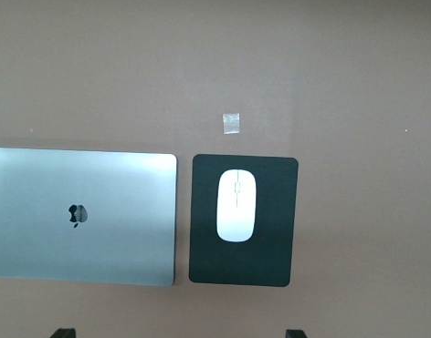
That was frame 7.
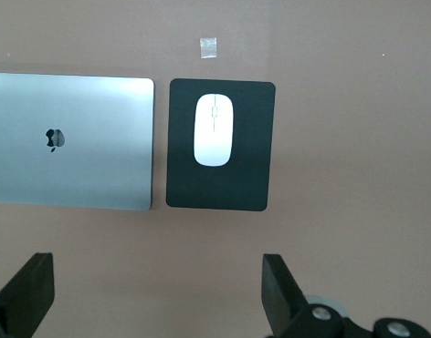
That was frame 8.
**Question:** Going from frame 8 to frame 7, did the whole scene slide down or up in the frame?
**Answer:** Down.

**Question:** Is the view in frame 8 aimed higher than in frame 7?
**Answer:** No.

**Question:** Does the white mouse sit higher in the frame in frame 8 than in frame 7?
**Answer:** Yes.

